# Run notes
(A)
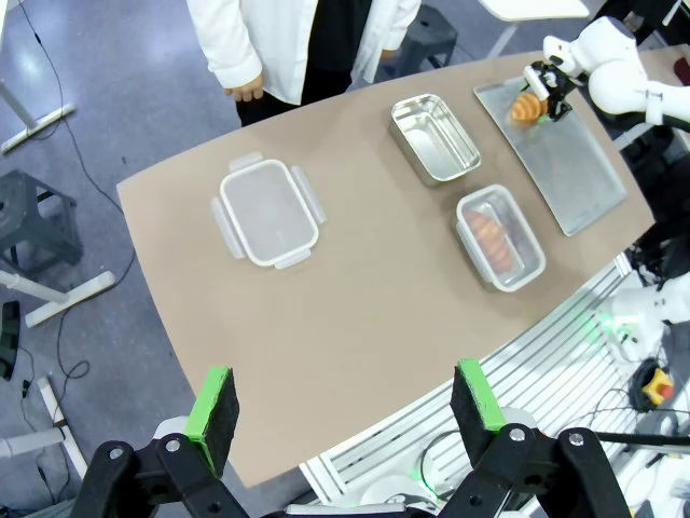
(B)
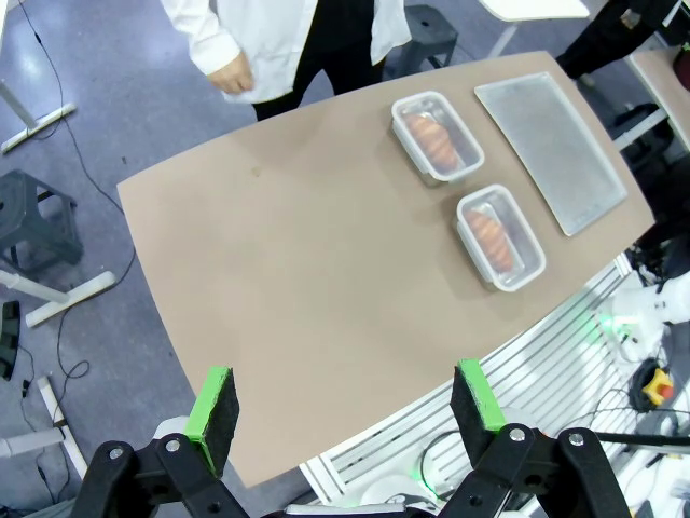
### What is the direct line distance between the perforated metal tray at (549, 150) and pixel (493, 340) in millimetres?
496

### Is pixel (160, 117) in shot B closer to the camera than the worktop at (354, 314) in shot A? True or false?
False

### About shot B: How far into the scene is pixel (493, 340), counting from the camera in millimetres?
690

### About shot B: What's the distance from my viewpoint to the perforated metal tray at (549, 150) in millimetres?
834

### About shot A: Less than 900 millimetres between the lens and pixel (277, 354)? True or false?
True

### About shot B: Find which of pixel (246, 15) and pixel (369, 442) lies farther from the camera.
pixel (369, 442)

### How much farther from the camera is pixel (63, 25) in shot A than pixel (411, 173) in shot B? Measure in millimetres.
953

